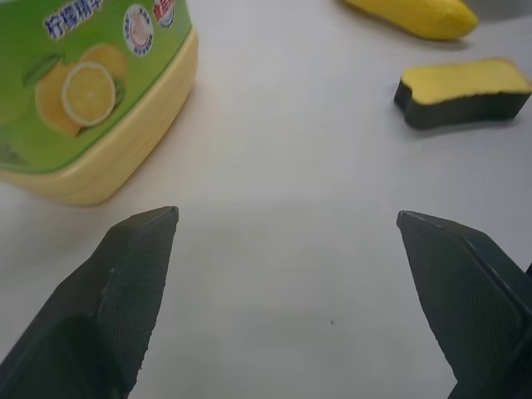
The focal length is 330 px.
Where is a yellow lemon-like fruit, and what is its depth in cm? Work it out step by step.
Pixel: (87, 96)
Endpoints: (88, 61), (88, 125)
Apparent size = 125 - 61 = 64 px
Physical size ~ 2.7 cm
Distance from the camera = focal length * physical size / apparent size = 330 * 2.7 / 64 = 13.9 cm
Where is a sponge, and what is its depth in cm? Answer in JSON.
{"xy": [488, 89], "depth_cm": 18.7}
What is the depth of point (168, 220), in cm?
9.4
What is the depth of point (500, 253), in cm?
6.8
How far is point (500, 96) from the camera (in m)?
0.19
